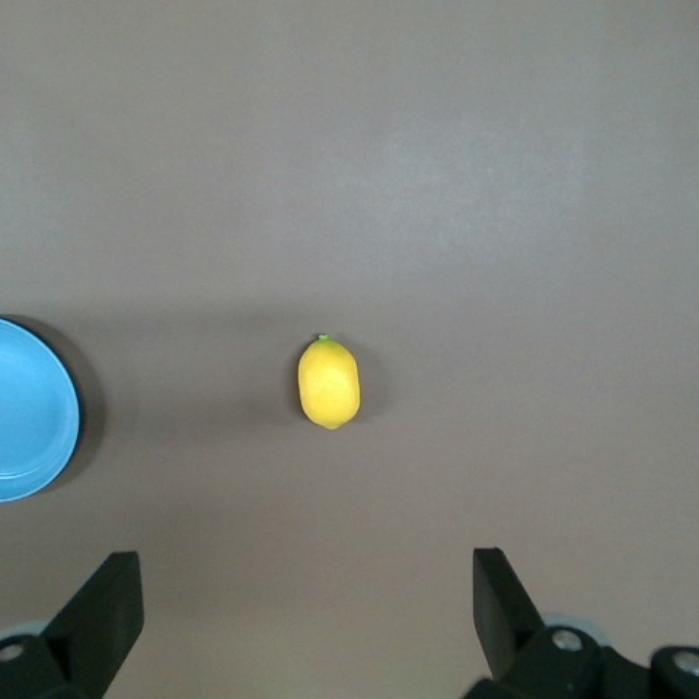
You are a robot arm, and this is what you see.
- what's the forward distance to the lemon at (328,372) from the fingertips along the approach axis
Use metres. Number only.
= 0.369
